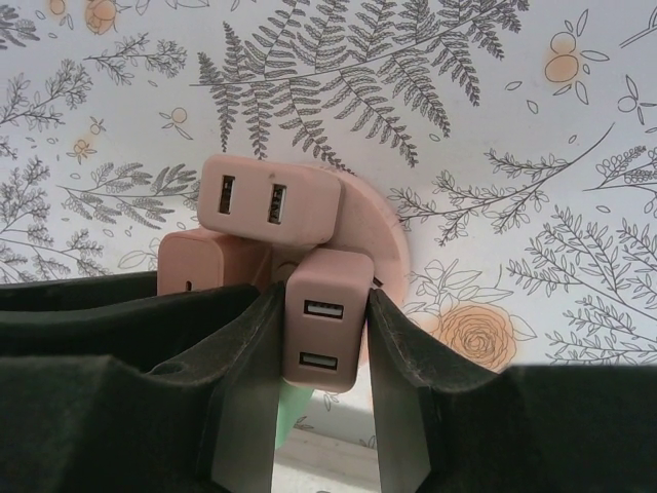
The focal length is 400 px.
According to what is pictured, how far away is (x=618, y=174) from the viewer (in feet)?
0.567

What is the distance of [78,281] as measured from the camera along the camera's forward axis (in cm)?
13.5

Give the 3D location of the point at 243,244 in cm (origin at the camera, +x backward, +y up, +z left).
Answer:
(-14.9, 0.0, 3.2)

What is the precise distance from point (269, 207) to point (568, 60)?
0.467 ft

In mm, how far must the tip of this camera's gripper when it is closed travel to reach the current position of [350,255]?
19

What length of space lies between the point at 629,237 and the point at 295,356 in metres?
0.156

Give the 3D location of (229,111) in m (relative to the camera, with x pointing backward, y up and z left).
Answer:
(-0.204, 0.068, 0.051)

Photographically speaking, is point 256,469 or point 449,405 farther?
point 256,469

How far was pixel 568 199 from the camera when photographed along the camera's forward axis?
0.179m

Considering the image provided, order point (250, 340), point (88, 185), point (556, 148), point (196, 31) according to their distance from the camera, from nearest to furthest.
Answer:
point (250, 340) → point (556, 148) → point (196, 31) → point (88, 185)

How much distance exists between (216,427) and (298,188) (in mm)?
80

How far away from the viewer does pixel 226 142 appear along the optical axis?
8.15 inches

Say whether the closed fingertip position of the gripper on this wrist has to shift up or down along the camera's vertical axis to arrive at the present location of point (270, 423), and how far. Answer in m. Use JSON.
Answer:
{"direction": "down", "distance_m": 0.031}

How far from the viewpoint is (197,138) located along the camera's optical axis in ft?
0.689

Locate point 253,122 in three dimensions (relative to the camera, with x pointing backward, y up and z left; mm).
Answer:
(-202, 61, 39)

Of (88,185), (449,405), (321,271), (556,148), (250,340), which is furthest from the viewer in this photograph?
(88,185)

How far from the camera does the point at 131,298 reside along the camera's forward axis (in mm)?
148

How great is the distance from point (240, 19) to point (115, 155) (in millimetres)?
101

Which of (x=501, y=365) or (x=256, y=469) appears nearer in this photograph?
(x=256, y=469)

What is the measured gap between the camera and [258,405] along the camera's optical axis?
0.094 metres

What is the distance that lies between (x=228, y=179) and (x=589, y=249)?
160 mm

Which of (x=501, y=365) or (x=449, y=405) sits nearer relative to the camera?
(x=449, y=405)

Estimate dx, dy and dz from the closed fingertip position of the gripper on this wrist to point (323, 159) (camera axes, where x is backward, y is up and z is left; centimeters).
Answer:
(-4.9, 6.1, 0.2)

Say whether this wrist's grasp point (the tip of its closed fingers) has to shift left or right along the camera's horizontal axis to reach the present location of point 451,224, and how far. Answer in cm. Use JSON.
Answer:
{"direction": "right", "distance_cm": 5.9}

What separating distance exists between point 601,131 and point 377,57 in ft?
0.336

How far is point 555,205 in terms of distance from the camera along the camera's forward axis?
180 mm

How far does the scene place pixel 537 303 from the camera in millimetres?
190
